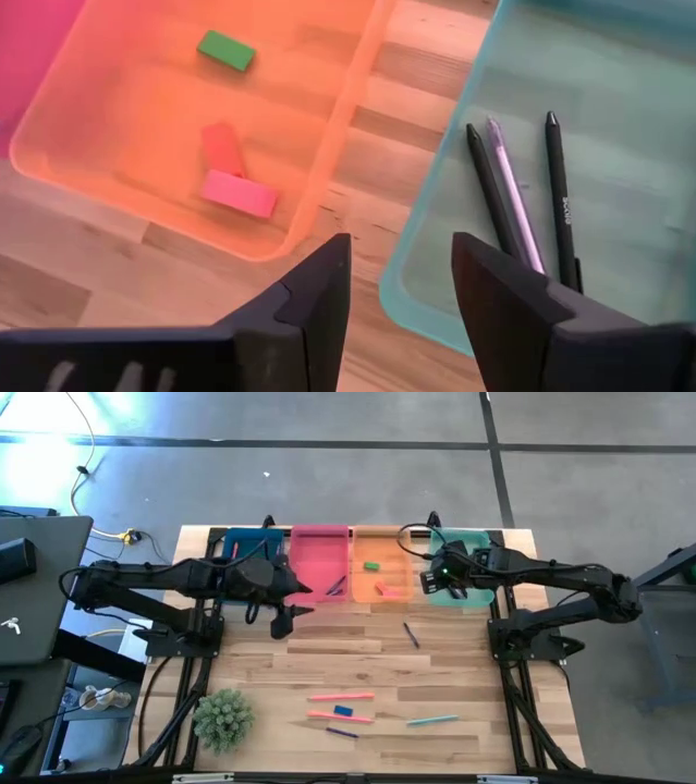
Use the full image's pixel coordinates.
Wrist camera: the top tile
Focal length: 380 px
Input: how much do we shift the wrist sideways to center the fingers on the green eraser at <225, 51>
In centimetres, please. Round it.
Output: It comes to 13 centimetres to the left.
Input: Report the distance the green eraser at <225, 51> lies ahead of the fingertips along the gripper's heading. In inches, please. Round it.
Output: I'd say 9 inches.
